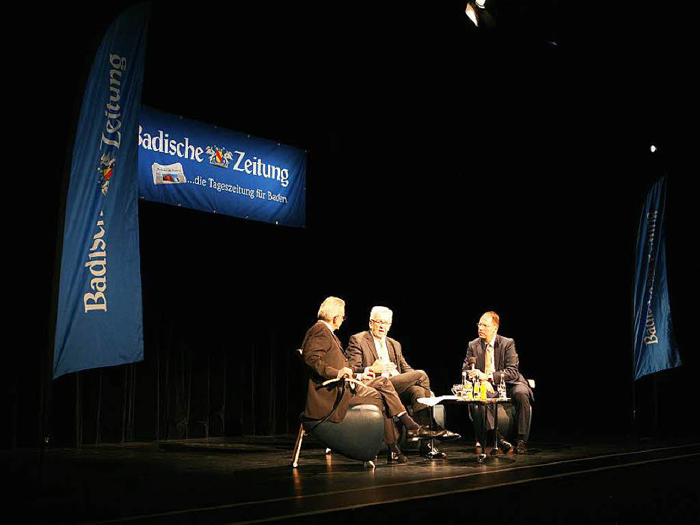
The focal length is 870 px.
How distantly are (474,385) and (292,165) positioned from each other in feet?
13.1

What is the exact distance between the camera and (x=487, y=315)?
7.02 metres

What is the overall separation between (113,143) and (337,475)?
96.2 inches

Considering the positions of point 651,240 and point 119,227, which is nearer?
point 119,227

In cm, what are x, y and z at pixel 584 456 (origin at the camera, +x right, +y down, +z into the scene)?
(184, 153, 682)

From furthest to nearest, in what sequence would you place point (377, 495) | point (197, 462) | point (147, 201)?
point (147, 201)
point (197, 462)
point (377, 495)

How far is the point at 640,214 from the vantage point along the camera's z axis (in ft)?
29.4

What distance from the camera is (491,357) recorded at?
705 centimetres

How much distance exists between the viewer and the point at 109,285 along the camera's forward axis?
4.64 metres

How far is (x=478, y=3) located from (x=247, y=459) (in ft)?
14.3

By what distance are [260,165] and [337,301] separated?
352cm

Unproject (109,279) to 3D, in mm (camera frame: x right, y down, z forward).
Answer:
(-1292, 90, 4652)

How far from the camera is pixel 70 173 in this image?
4.55m

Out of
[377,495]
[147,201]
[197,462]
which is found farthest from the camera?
[147,201]

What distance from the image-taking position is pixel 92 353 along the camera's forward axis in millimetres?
4574

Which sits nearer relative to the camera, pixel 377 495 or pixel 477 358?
pixel 377 495

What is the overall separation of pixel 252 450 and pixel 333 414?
1.83 meters

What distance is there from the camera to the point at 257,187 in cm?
910

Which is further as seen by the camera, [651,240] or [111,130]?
[651,240]

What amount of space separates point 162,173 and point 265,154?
1391 millimetres

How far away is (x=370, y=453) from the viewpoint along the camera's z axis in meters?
5.77

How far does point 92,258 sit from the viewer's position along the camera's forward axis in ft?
15.1

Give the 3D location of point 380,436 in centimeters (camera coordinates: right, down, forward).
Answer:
(20, 116, 578)
